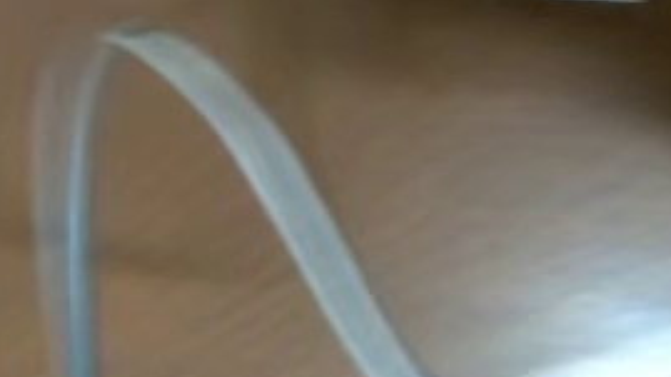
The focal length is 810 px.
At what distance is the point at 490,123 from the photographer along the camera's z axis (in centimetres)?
14.5

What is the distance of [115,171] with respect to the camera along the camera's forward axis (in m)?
0.18

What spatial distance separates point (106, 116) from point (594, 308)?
0.363 feet

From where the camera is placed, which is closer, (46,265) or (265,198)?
(265,198)

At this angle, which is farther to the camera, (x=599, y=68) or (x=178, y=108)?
(x=178, y=108)

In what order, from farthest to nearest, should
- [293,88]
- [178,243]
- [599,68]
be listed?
[178,243] > [293,88] > [599,68]

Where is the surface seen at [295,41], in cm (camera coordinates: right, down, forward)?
(-0.8, -2.9, 15.7)

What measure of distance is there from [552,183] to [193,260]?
0.08 m

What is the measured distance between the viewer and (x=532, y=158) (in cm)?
14.4

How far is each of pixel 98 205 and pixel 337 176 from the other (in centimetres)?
6.2

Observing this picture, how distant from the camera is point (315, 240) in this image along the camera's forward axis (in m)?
0.17

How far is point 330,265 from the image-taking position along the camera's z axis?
0.17m

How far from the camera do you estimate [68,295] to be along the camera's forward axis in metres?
0.20

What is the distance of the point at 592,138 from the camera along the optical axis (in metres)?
0.14

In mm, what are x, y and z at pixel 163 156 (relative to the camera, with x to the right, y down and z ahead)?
(-37, -7, 177)

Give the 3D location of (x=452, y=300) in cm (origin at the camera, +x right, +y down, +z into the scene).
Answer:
(2.3, 2.2, 15.6)

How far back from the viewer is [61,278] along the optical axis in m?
0.20

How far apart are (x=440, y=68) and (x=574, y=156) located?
1.13 inches

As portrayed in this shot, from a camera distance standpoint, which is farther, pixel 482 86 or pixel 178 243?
pixel 178 243

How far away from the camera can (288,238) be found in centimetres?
16.9

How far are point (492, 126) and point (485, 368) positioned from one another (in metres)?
0.05

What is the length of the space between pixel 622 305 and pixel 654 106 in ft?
0.12

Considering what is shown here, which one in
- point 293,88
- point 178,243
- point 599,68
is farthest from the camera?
point 178,243
